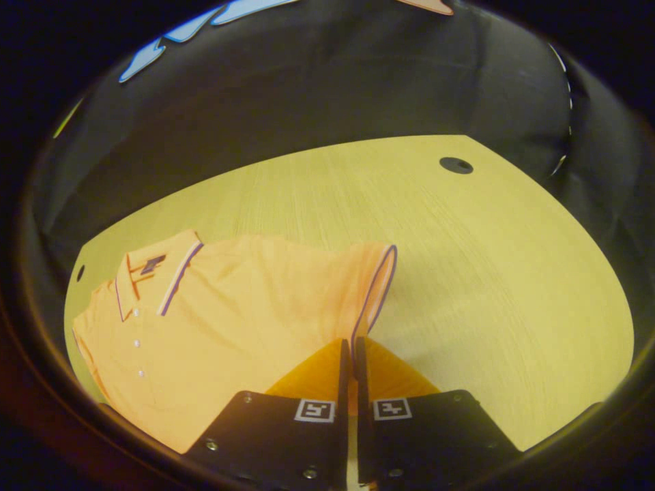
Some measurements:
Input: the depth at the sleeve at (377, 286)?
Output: 16.4 cm
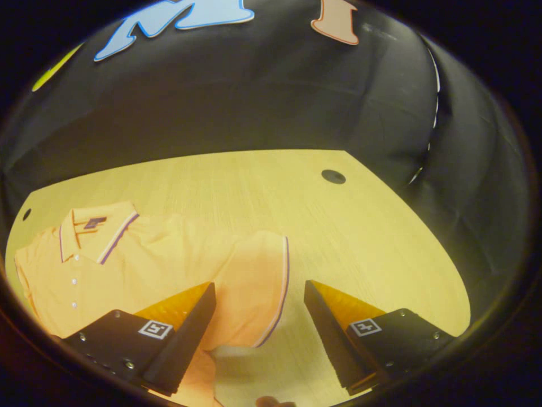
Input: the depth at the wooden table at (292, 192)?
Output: 30.6 cm
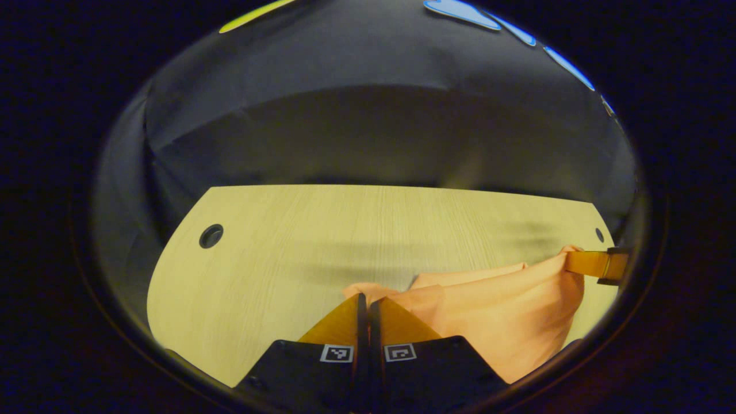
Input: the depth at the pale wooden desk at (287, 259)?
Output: 24.3 cm
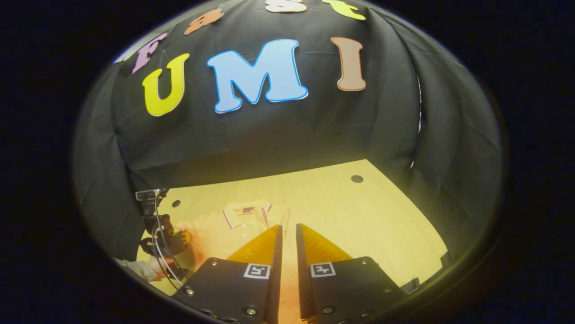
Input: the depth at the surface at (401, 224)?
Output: 30.7 cm
